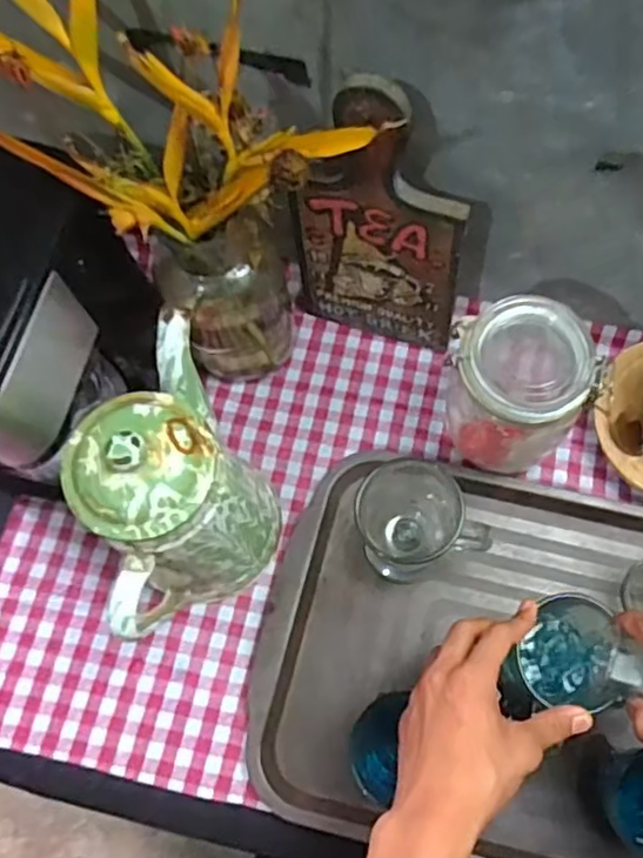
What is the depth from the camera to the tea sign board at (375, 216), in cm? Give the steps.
Edge pixels: (378, 74), (378, 334)
Physical size across the line of sight ≈ 20.5 cm
Size in pixels = 334 - 74 = 260 px
Focal length ≈ 700 px
Distance from the camera = focal length × physical size / size in pixels = 700 × 20.5 / 260 = 55.2 cm
